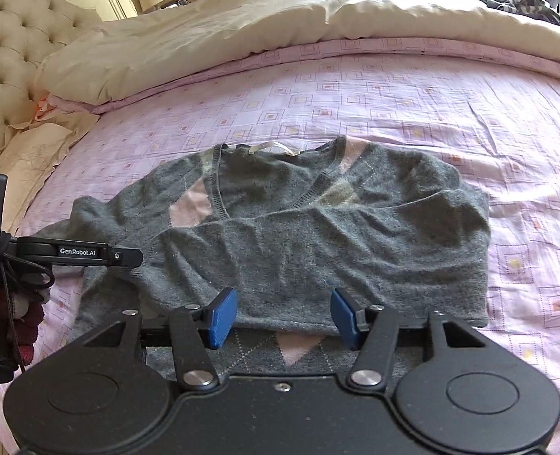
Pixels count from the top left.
does the spot at pixel (272, 228) exceed 0.5 meters in distance from the camera
[a] No [b] Yes
a
Camera distance of the spot at pixel (192, 168)?
[a] 0.62 meters [b] 1.09 meters [c] 0.36 meters
c
Which one's nearer, the spot at pixel (307, 56) or the spot at pixel (326, 133)?
[a] the spot at pixel (307, 56) [b] the spot at pixel (326, 133)
b
Where along the depth axis is the spot at pixel (405, 154), counting from the camera?
[a] 0.14 meters [b] 0.28 meters
b
how far away is the spot at pixel (358, 429) from the camera in this shot
[a] 0.04 meters [b] 0.07 meters
a
How far is the spot at pixel (319, 65) from where the picture was taken?
[a] 0.25 meters [b] 0.47 meters
b
If I drew a straight line from the spot at pixel (319, 65) to the spot at pixel (307, 56), how long would it be?
[a] 0.05 meters [b] 0.03 meters
a
